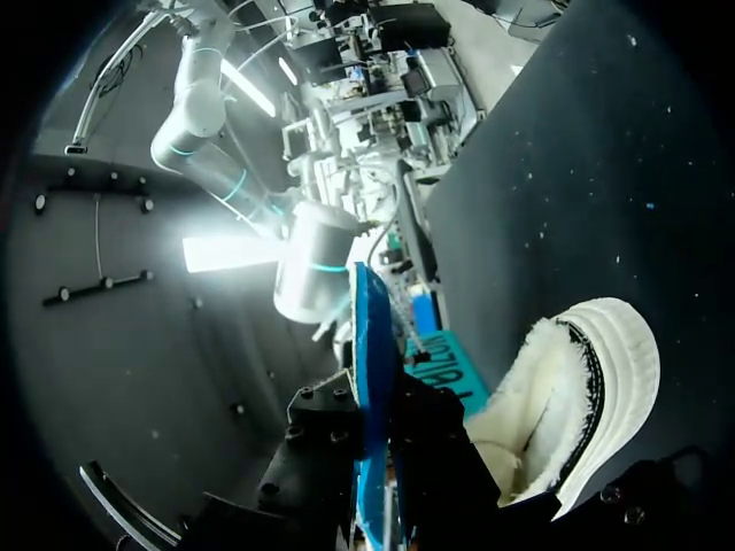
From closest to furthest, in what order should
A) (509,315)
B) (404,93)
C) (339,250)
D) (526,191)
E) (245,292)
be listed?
(526,191) < (509,315) < (339,250) < (404,93) < (245,292)

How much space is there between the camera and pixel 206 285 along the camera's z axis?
2.45 m

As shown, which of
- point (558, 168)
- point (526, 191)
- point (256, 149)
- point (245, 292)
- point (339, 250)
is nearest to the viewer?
point (558, 168)

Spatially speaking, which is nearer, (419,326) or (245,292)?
(419,326)

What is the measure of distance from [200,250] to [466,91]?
7.986ft

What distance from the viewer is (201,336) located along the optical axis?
7.426ft

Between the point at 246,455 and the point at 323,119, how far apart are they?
3951 millimetres

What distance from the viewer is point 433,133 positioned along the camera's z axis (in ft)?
8.07

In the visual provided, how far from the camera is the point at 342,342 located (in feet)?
0.96

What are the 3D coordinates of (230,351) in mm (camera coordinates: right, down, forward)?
(-1894, 915, 2700)

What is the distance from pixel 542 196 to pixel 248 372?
3664 mm

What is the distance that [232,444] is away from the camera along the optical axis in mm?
2214

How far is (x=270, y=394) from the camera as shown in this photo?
3.28 m

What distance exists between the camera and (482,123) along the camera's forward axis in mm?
170

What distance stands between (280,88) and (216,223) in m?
3.69

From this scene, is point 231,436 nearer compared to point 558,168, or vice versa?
point 558,168

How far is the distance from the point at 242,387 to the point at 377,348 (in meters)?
3.52

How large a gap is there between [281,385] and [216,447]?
1714 millimetres

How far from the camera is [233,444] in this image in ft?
7.32

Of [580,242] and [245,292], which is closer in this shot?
[580,242]

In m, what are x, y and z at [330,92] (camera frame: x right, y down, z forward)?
(-0.933, -4.019, 3.915)

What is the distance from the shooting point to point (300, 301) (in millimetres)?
340

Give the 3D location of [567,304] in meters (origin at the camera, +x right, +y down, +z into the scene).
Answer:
(0.126, 0.015, 0.121)
